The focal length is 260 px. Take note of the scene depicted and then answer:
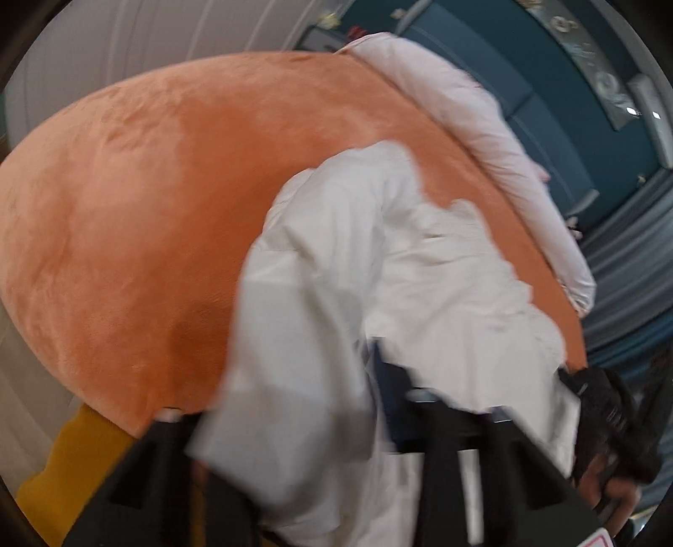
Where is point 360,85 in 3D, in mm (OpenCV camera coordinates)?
(61, -516, 529)

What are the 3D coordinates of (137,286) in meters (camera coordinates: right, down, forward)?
(-0.119, 0.001, 0.124)

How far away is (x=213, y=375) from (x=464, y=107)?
3.402 ft

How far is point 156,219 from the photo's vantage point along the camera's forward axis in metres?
0.144

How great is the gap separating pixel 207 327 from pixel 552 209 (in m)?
1.207

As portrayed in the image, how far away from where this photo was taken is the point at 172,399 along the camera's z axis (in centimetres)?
11.2

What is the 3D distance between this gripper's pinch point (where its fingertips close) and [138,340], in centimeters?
11.2

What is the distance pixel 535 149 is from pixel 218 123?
197.0 centimetres

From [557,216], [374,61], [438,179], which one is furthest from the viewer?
[557,216]

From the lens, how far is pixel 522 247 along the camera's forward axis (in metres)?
0.648

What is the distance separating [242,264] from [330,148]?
8.25 inches

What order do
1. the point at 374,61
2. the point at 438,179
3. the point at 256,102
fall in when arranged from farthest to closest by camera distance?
the point at 374,61
the point at 438,179
the point at 256,102

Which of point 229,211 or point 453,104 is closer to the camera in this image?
point 229,211

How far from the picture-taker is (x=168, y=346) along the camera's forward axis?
4.82 inches

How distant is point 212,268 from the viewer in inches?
6.15

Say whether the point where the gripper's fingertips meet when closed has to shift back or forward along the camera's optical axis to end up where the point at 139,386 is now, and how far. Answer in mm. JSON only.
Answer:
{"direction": "back", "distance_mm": 27}

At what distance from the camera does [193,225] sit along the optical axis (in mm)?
159

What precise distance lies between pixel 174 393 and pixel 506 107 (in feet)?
6.562

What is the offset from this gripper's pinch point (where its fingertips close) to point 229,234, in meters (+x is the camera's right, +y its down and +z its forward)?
(-0.076, -0.071, 0.043)

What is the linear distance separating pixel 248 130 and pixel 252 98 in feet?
0.276

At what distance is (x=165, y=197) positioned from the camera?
15.3 centimetres

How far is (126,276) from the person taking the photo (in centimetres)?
12.1

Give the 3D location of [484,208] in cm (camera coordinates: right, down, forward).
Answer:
(37.0, -19.4, 56.4)

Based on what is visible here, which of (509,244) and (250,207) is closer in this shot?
(250,207)

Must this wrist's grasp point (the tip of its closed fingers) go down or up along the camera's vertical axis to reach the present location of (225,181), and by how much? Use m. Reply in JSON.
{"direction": "up", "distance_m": 0.120}

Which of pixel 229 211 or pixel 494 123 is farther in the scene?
pixel 494 123

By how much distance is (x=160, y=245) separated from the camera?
141 millimetres
